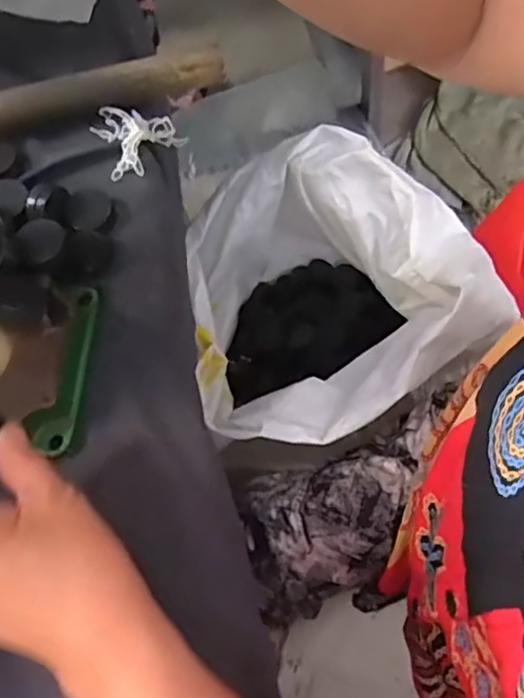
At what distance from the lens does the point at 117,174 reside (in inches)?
18.77

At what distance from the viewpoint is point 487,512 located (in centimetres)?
31.4

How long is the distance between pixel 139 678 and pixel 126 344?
0.21 meters

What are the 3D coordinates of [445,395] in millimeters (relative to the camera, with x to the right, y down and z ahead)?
(156, 40, 503)

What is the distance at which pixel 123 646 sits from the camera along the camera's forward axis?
0.891ft

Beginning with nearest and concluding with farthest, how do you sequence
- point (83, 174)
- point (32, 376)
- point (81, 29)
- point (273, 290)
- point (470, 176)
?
point (32, 376), point (83, 174), point (81, 29), point (273, 290), point (470, 176)

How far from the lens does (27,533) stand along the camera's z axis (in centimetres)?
27.9

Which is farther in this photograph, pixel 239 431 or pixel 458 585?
pixel 239 431

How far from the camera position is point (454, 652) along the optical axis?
1.188 ft

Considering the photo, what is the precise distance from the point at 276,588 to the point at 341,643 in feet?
1.37

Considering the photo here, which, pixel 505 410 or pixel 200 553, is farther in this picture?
pixel 200 553

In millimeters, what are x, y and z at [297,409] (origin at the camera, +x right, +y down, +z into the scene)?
(30, 47, 468)

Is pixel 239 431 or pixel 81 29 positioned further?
pixel 81 29

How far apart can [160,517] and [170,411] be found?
0.07 metres

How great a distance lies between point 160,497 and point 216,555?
0.158 ft

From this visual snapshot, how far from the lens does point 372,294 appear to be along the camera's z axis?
0.69 metres

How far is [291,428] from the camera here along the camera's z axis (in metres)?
0.45

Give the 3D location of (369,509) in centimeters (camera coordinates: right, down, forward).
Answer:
(8.1, 11.8, 44.6)

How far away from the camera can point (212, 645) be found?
0.34m

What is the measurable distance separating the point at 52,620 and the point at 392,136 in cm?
98.5

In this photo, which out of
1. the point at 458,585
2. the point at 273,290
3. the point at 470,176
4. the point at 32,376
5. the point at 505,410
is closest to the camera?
the point at 505,410

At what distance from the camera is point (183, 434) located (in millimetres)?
396

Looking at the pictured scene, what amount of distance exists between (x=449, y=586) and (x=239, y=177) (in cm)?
42.6
